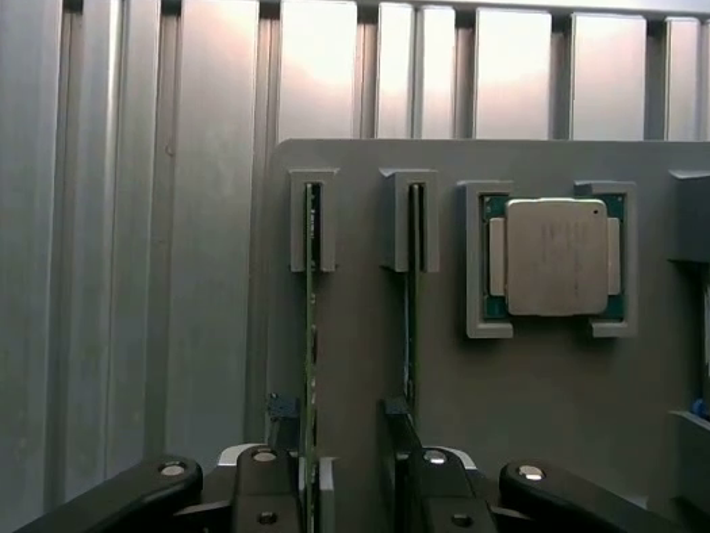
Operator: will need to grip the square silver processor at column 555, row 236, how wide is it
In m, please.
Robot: Around 0.038 metres
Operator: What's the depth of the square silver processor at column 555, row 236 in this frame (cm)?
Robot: Around 19.4 centimetres
